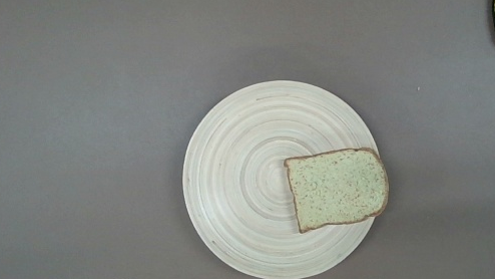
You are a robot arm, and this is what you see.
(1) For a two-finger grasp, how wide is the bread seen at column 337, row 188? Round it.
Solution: ~6 in.
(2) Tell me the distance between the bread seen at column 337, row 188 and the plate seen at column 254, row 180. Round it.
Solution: ~5 in.
